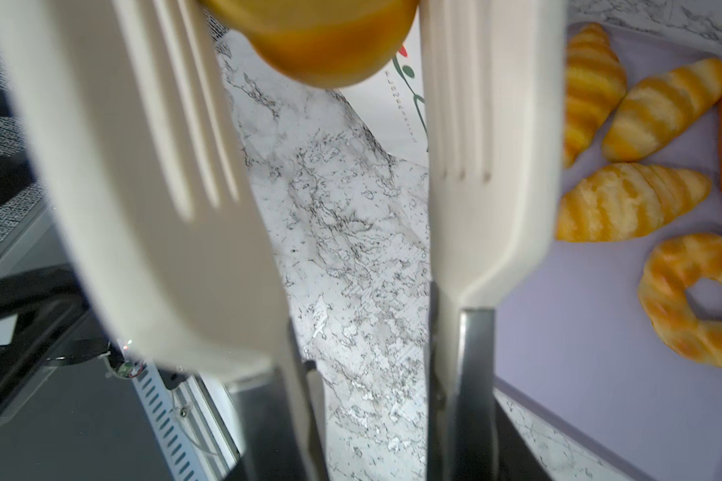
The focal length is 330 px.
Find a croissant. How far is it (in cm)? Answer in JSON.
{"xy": [629, 198], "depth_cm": 29.2}
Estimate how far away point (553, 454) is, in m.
0.308
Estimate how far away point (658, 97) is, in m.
0.313
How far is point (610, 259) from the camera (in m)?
0.326
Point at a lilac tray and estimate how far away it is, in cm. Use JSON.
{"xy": [659, 412], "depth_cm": 29.2}
